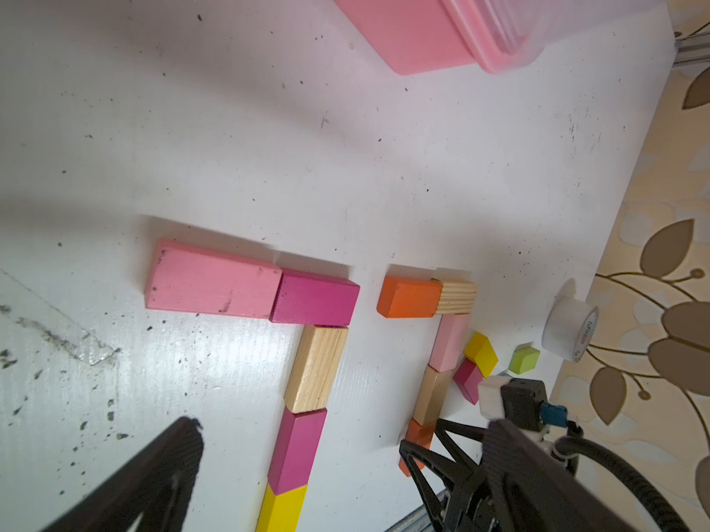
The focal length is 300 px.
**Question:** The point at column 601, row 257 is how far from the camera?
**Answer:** That's 597mm.

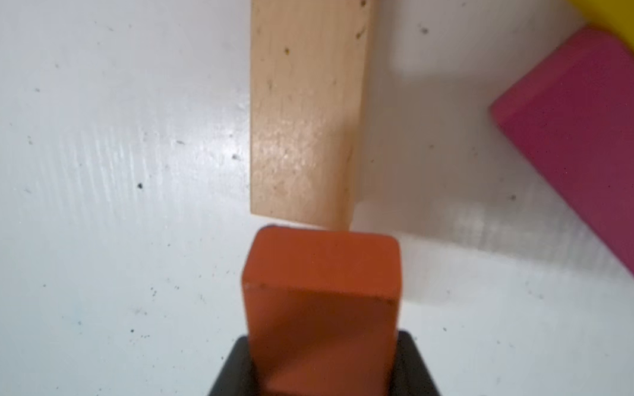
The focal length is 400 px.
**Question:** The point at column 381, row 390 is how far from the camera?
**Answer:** That's 96mm.

